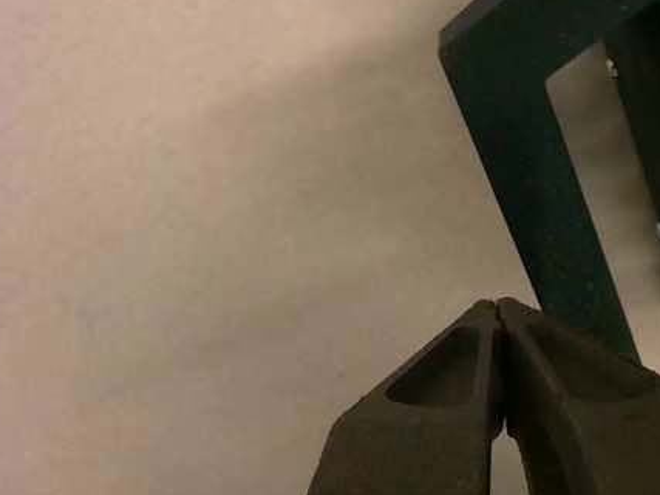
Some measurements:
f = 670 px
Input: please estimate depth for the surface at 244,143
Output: about 8.5 in
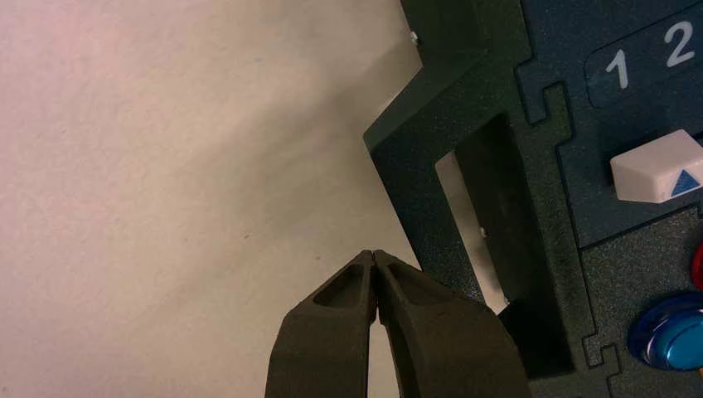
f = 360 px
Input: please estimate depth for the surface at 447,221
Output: about 4.5 in
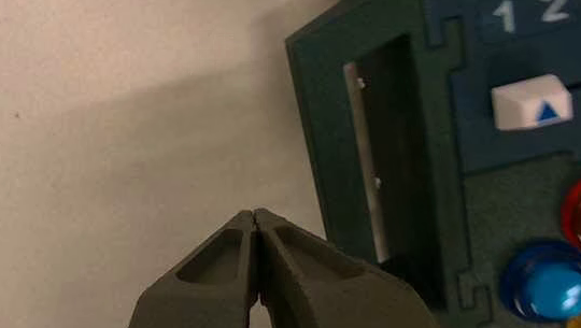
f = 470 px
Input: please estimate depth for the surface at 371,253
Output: about 7.1 in
